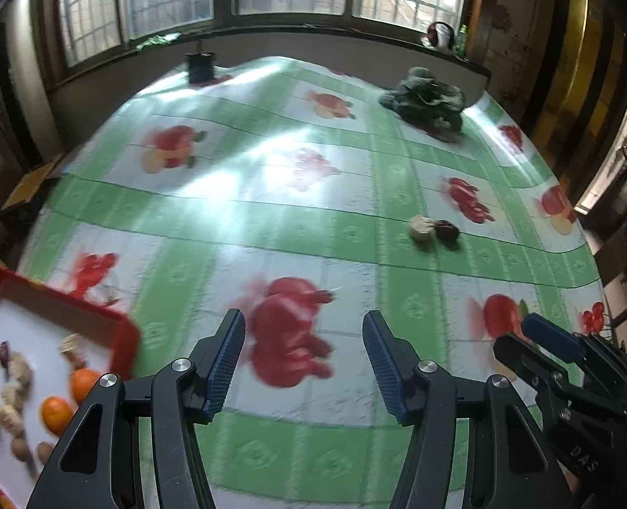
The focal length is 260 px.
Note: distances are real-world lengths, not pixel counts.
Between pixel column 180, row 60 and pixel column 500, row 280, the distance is 150.5 cm.
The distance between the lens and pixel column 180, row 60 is 92.4 cm.
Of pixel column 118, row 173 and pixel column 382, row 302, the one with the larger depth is pixel column 118, row 173.
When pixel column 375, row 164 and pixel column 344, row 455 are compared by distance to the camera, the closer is pixel column 344, row 455.
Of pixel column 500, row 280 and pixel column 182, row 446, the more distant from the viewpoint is pixel column 500, row 280.
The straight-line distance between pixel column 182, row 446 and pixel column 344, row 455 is 13.4 cm.
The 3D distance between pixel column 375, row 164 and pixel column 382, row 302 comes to 20.0 cm.
